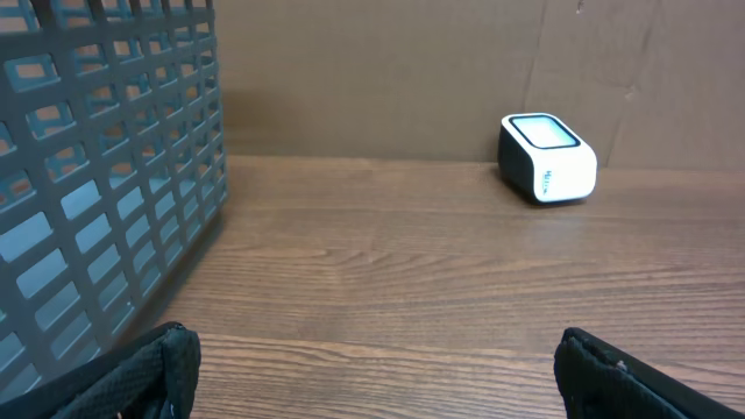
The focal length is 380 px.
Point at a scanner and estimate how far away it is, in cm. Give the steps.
Location: (547, 157)
Endpoints: (497, 158), (596, 158)
Apparent span = 596 - 497 = 99 px
Physical span ~ 12.5 cm
Distance from the camera = focal length * physical span / apparent span = 380 * 12.5 / 99 = 48.0 cm
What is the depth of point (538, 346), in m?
0.297
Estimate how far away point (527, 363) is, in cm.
28.3
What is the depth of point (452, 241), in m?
0.419
